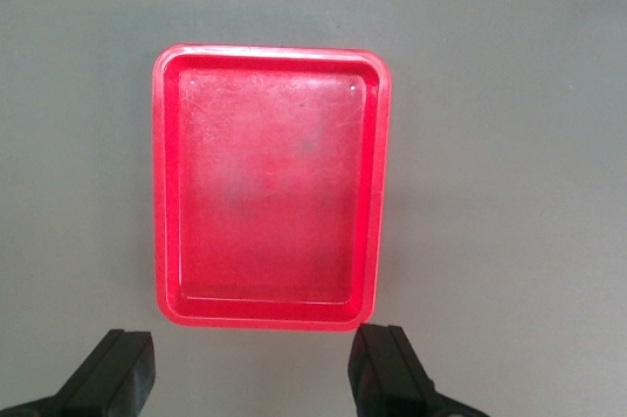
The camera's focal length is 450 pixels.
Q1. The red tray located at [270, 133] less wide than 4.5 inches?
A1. no

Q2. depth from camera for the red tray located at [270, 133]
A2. Its depth is about 21.2 inches.

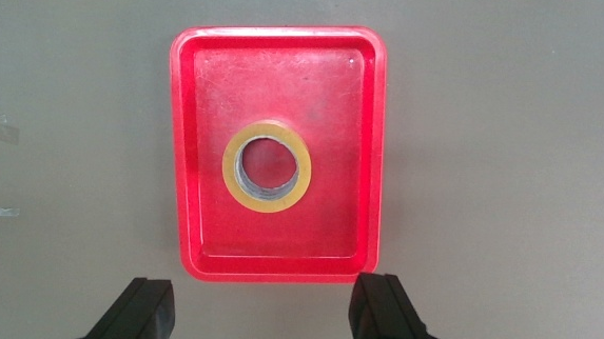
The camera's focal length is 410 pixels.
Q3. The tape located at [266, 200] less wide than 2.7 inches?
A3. no

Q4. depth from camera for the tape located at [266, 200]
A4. Its depth is about 20.2 inches.

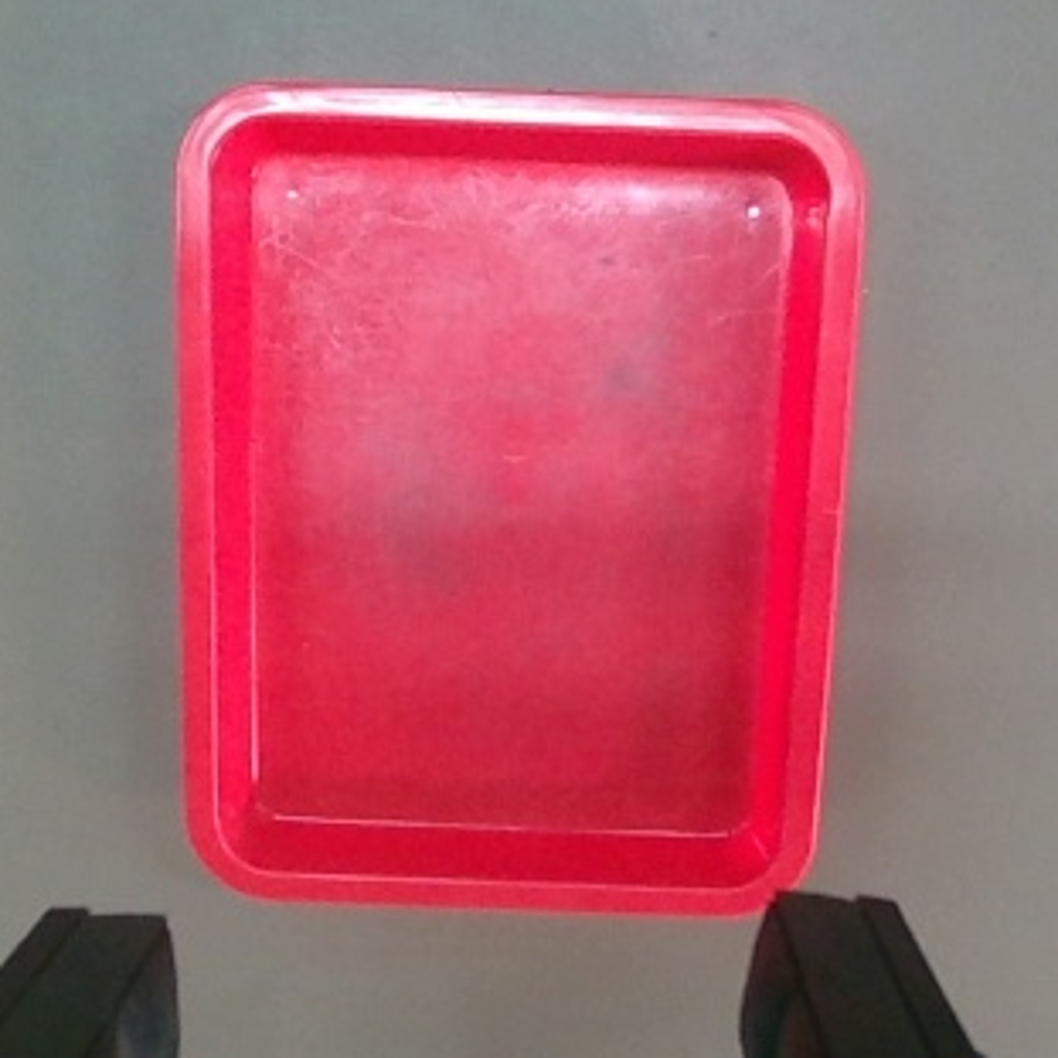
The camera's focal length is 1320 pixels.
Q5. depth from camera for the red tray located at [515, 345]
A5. Its depth is about 21.4 inches.

